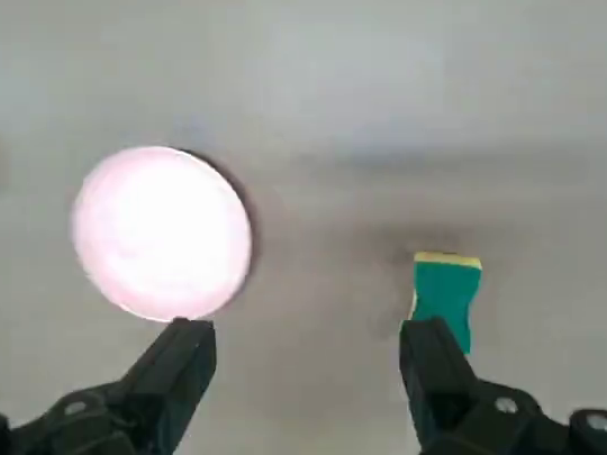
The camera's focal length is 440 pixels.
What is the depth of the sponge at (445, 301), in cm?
44.8
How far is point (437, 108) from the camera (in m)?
0.44
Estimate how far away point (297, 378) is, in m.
0.51
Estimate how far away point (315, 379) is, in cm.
50.4
